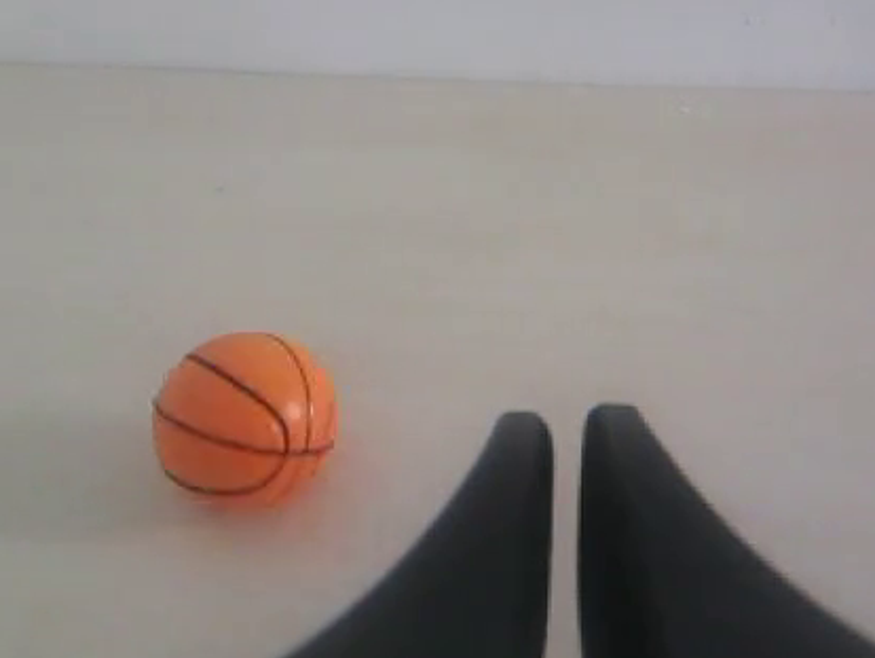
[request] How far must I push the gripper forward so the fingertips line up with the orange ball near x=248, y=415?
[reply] Roughly 20.8 cm
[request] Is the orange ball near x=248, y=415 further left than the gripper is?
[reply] Yes
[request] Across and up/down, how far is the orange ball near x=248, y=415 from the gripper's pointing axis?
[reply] 10.8 cm to the left and 10.2 cm down
